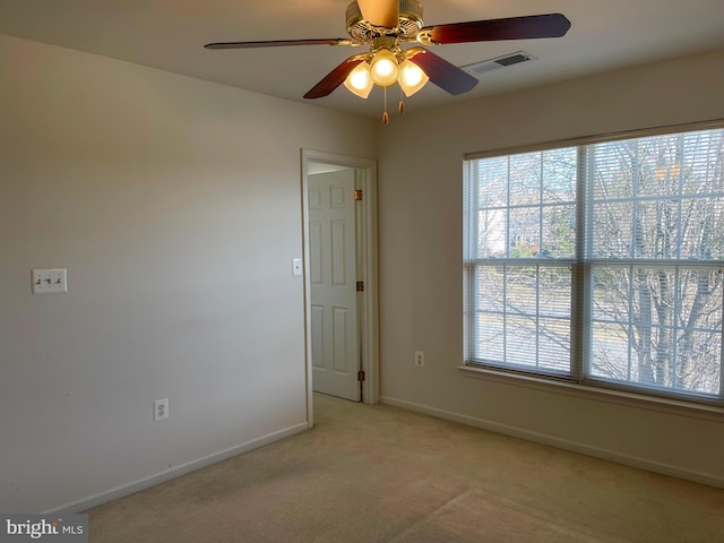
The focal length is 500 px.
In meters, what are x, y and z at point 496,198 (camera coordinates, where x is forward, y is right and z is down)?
(3.51, 0.95, -0.52)

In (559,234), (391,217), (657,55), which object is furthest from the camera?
(391,217)

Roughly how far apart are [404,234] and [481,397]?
1.38m

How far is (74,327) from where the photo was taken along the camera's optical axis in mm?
2512

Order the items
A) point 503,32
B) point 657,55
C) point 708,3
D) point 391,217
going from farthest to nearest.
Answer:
point 391,217
point 657,55
point 708,3
point 503,32

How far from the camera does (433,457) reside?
10.3 feet

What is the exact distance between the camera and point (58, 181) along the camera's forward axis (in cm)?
245

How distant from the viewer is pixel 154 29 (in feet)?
7.41

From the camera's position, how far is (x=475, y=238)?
11.9ft

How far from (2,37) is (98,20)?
0.52 metres

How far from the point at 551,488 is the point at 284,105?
2.91 m

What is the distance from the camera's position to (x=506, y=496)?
104 inches

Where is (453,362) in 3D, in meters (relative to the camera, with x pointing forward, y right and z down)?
(3.77, 0.69, 0.69)

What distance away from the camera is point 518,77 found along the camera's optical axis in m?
3.03

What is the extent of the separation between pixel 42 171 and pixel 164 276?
0.80 m

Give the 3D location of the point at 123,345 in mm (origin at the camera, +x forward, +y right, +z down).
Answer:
(2695, -1296, 403)

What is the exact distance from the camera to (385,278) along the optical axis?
13.6ft

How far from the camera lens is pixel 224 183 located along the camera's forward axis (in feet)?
10.3

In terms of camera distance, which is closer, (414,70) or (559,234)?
(414,70)

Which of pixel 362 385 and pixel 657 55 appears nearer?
pixel 657 55

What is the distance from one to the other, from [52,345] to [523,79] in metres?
3.04

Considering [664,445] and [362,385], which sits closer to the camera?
[664,445]

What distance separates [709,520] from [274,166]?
314 cm
